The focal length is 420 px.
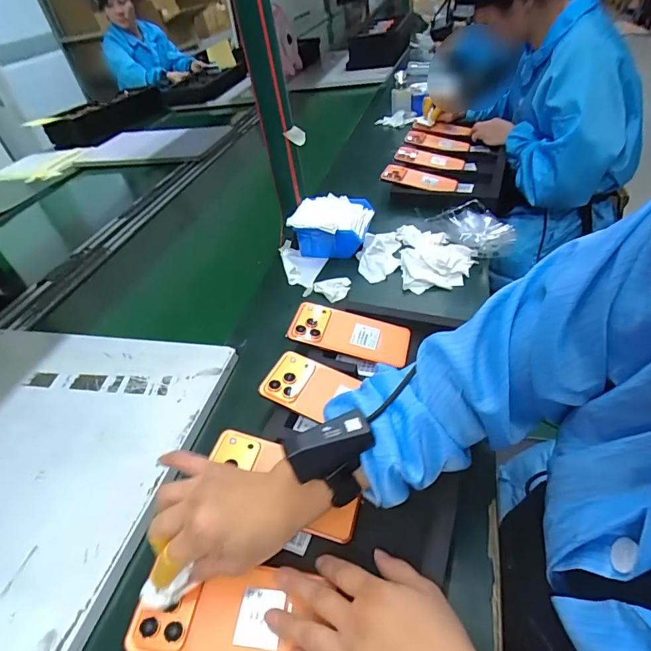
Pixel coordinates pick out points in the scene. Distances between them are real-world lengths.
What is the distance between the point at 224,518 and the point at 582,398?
0.27 metres

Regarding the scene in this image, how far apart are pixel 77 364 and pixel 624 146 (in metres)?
0.98

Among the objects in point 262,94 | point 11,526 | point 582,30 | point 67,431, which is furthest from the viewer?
point 582,30

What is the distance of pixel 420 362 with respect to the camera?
348 millimetres

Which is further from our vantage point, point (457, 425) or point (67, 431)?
point (67, 431)

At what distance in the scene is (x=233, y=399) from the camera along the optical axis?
514 mm

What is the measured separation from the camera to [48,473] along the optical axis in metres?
0.47

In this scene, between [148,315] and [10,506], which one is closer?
[10,506]

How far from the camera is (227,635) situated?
0.33 m

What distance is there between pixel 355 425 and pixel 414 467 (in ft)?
0.20

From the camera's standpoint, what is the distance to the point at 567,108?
0.75 m

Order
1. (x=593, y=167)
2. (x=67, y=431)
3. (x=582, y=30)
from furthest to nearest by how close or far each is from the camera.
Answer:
(x=593, y=167)
(x=582, y=30)
(x=67, y=431)

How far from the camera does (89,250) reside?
89.7cm

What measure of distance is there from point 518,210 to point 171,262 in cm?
93.1

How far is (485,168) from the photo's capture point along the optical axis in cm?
89.1

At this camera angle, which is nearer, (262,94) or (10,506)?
(10,506)

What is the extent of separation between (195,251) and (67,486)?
0.82 m

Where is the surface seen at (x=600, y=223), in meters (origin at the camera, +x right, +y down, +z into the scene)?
(0.607, -0.225, 0.923)

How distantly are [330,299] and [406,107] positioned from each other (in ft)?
2.61

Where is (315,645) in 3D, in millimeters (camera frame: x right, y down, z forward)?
(-7, 236, 309)

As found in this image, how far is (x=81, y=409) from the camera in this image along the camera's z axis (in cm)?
54.1

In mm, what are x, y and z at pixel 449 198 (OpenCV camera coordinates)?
(244, -250, 830)

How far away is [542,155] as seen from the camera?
2.617 ft
